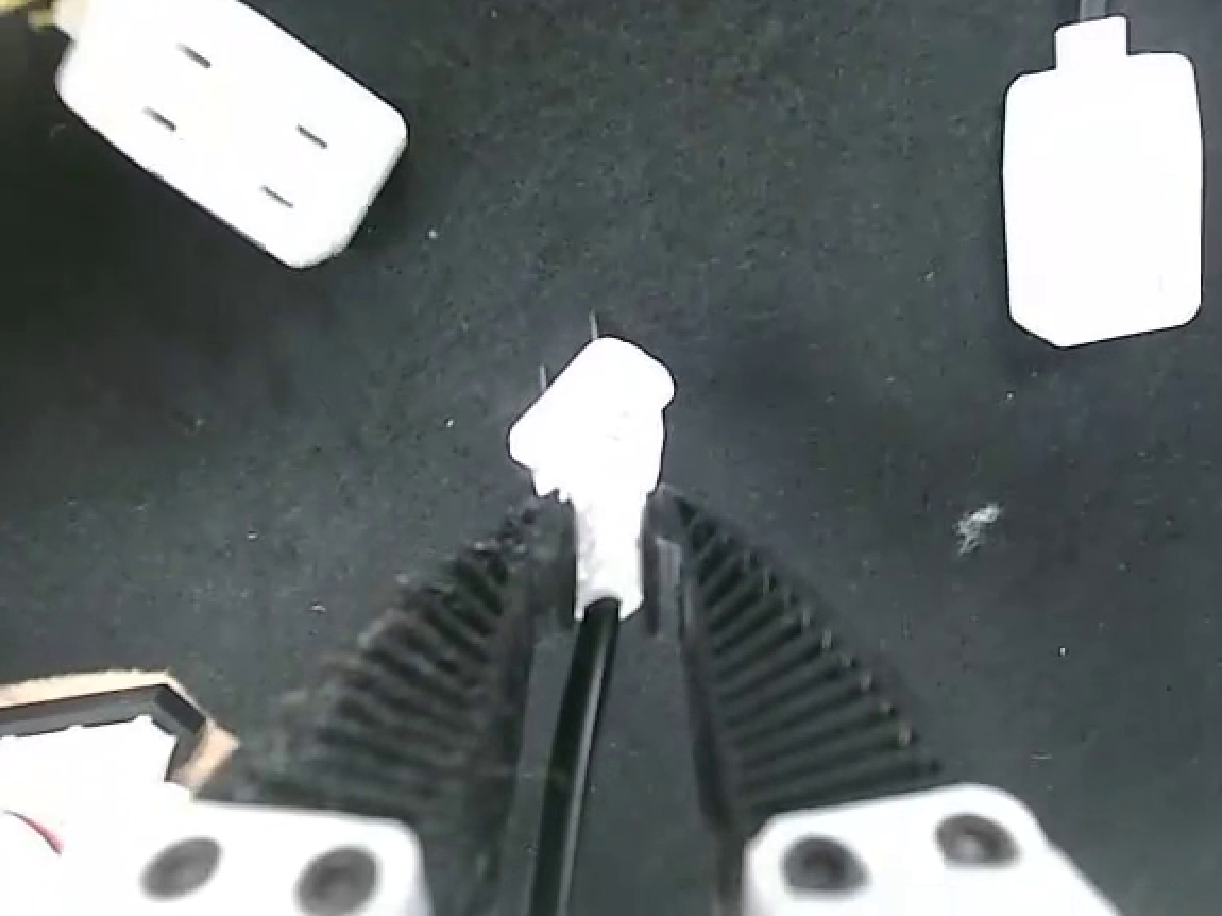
A grasp on the outlet block at (x=228, y=103) requires a jaw opening of about 1.3 in.
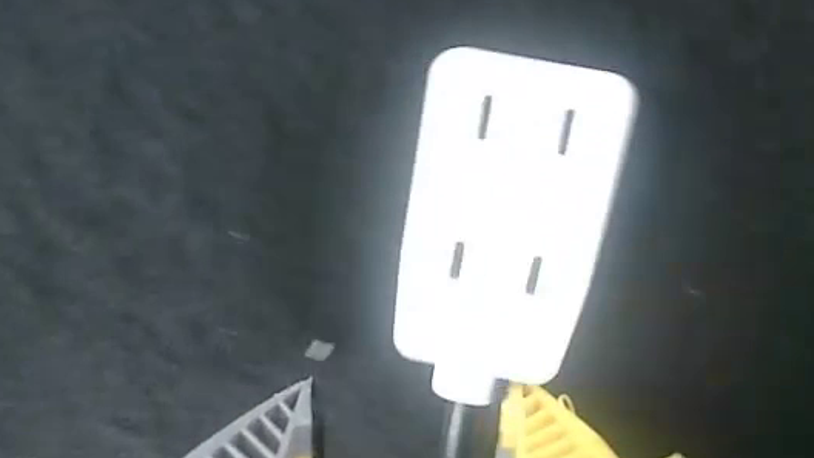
A grasp on the socket at (x=511, y=212) requires a jaw opening of about 1.2 in.
